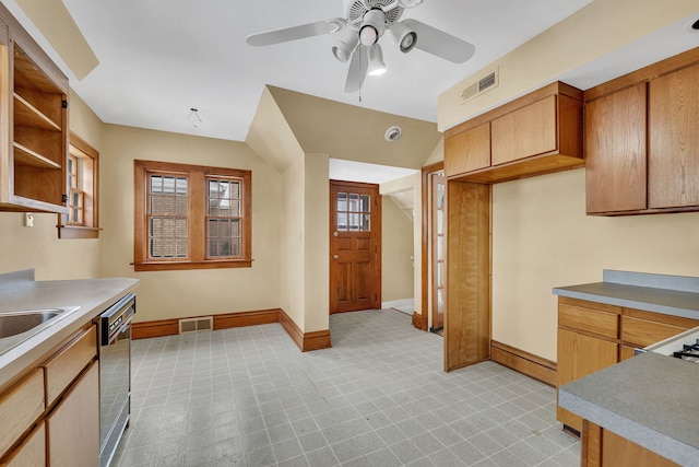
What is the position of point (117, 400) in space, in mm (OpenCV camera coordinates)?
(-1371, 987, 1789)

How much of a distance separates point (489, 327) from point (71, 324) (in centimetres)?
326

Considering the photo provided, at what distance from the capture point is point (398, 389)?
2.54 meters

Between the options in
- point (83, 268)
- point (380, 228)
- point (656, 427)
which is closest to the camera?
point (656, 427)

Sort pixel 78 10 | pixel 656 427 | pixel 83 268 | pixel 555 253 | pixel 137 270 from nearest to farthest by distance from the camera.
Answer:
pixel 656 427 < pixel 78 10 < pixel 555 253 < pixel 83 268 < pixel 137 270

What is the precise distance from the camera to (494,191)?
3.10 m

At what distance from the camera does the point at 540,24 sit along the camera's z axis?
1.93m

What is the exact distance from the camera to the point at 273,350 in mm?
3406

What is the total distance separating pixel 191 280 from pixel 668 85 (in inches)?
187

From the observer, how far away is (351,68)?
72.5 inches

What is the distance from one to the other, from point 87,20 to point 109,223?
8.00ft

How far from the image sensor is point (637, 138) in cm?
186

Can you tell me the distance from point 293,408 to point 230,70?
2.75 m

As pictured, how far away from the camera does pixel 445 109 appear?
2.82m

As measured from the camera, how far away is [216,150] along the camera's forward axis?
163 inches

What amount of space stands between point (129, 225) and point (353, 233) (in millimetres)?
3104

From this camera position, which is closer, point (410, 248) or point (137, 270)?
point (137, 270)

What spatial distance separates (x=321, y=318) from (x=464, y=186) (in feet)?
6.93

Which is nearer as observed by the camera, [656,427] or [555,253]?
[656,427]

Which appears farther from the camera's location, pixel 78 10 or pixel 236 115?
pixel 236 115

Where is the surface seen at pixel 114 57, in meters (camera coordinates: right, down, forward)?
(-1.83, -1.37, 2.36)

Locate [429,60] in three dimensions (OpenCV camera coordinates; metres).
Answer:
(0.62, -1.33, 2.34)

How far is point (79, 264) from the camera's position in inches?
120
